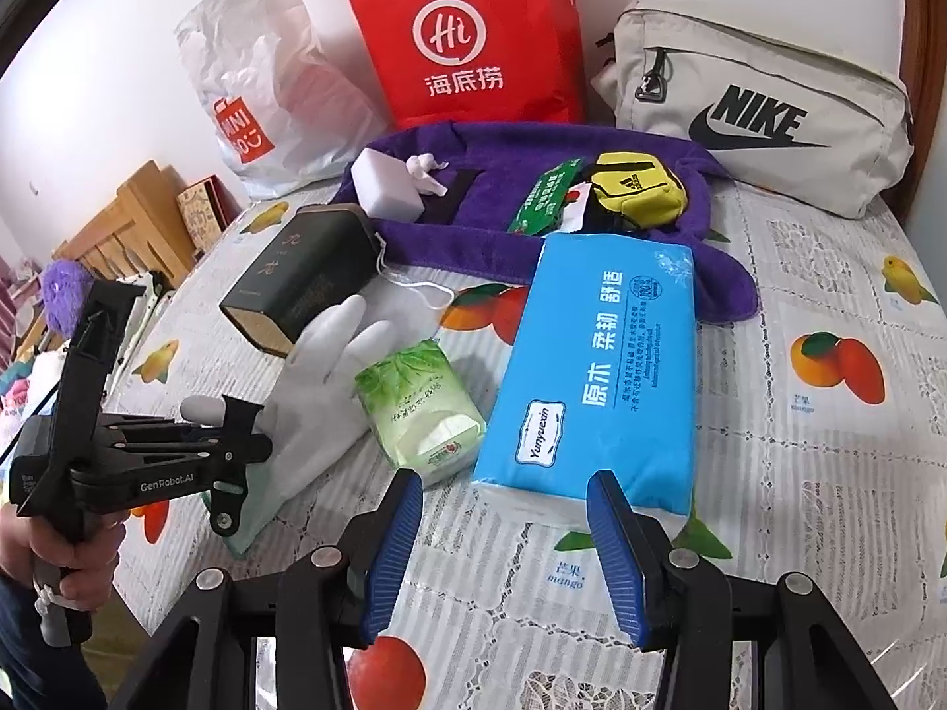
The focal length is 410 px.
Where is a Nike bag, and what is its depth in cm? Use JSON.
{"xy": [761, 113], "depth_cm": 26.2}
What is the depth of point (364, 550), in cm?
7.8
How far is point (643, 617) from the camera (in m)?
0.062
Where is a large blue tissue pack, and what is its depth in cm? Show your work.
Location: (602, 363)
Opposite edges: (510, 353), (695, 383)
Size in the image = sqrt((695 - 510)^2 + (383 - 353)^2) = 187 px
Actual size: about 8.3 cm
Distance = focal length * actual size / size in the image = 410 * 8.3 / 187 = 18.2 cm
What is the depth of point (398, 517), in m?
0.093
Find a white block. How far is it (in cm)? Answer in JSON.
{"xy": [385, 185], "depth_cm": 31.0}
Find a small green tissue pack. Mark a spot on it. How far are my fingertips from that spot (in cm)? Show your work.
Where the fingertips would meet: pixel (508, 488), depth: about 12.9 cm
Small green tissue pack: pixel (424, 410), depth: about 21.0 cm
Forward = object depth - fingertip depth = 21.0 - 12.9 = 8.1 cm
Right of the fingertips: about -4.3 cm
Down from the fingertips: about -1.9 cm
Straight-line distance = sqrt(forward^2 + right^2 + down^2) = sqrt(8.1^2 + (-4.3)^2 + (-1.9)^2) = 9.4 cm
